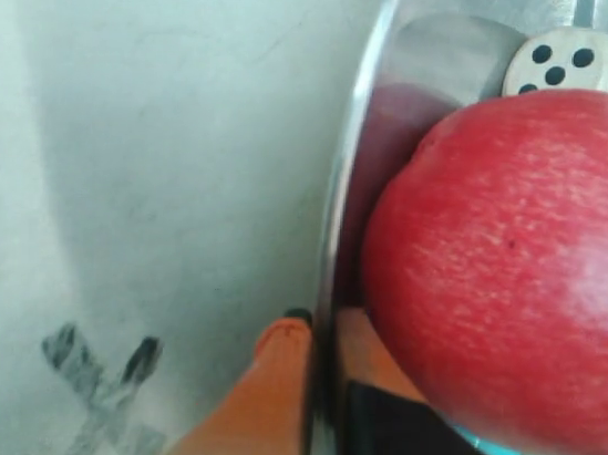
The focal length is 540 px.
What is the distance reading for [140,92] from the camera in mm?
135

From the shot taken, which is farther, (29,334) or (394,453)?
(29,334)

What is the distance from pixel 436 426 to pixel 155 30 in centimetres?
11.5

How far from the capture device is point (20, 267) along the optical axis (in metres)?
0.115

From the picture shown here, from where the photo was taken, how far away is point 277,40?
0.539 ft

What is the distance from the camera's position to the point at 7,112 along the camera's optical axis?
11.7 cm

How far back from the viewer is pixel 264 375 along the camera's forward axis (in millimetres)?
88

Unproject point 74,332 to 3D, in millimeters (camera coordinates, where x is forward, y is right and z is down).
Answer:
(122, -50, 23)

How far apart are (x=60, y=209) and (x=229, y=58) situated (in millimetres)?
63

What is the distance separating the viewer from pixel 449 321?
0.103m

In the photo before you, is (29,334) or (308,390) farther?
(29,334)

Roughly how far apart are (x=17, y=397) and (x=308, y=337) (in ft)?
0.202

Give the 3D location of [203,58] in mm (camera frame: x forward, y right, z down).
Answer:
(147, -27, -46)

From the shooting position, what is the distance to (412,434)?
0.239 feet

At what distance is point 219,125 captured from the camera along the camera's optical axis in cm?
15.0

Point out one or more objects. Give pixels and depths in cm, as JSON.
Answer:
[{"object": "red ball", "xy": [522, 272], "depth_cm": 9.7}]

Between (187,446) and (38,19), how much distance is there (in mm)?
101

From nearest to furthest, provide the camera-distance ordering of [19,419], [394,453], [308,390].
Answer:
[394,453] → [308,390] → [19,419]
